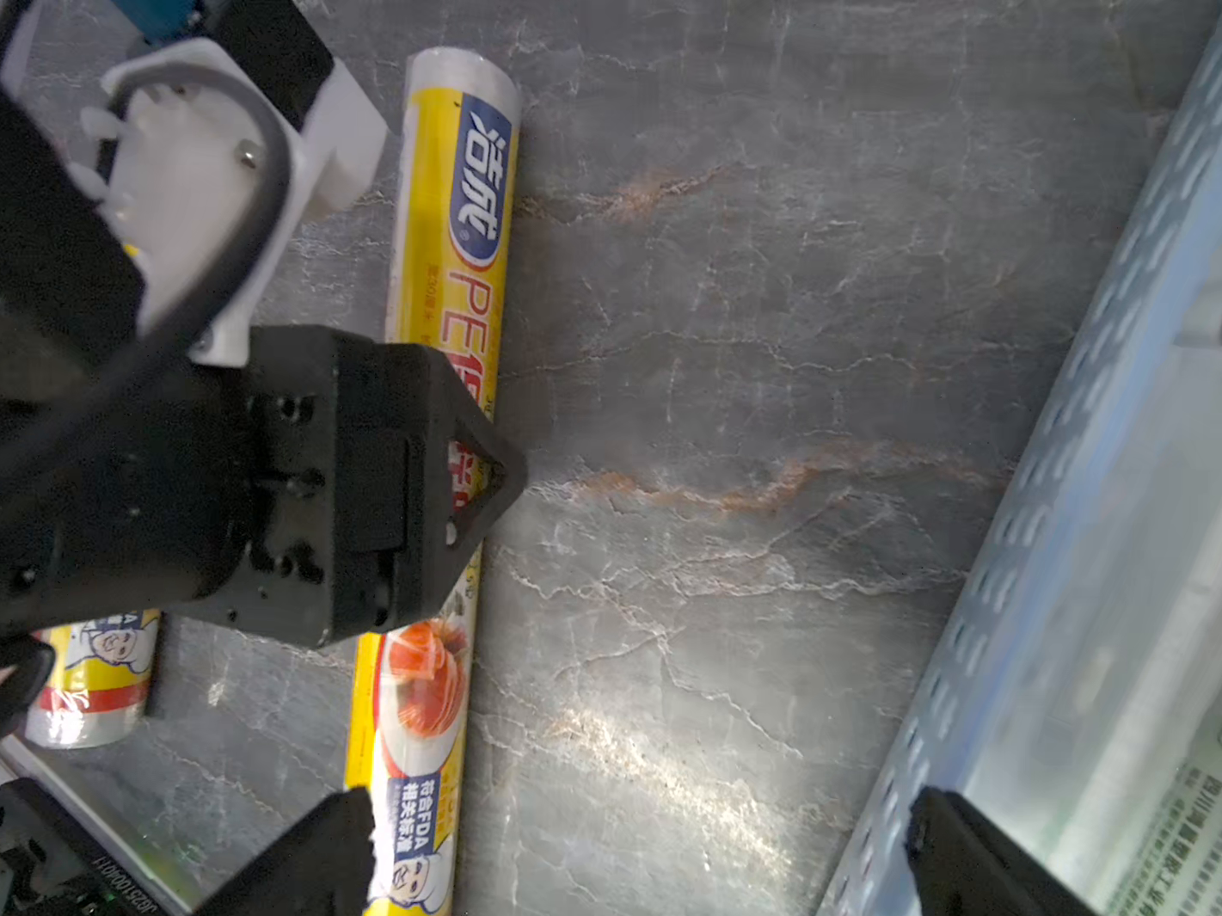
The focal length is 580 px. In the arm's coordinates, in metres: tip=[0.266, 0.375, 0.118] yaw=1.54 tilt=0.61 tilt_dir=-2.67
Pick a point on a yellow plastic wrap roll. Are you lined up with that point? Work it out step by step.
Yellow plastic wrap roll: at (453, 224)
Where the gripper would land if lowered vertically: (736, 687)
Gap right in the image ≈ -0.090 m
Gap up in the image ≈ 0.145 m
Image right, in the arm's axes = (cos(yaw), sin(yaw)) = (cos(1.54), sin(1.54)) = (0.031, 1.000)
Image up, in the arm's axes = (-sin(yaw), cos(yaw)) = (-1.000, 0.031)
Move = gap right × image right + gap up × image up = -0.090 × (0.031, 1.000) + 0.145 × (-1.000, 0.031) = (-0.148, -0.086) m
Goal = tip + move = (0.266, 0.375) + (-0.148, -0.086) = (0.118, 0.289) m
Length of the move = √((-0.148)² + (-0.086)²) = 0.171 m
Lined up (within 0.02 m)? 0.171 ≥ 0.02, so no
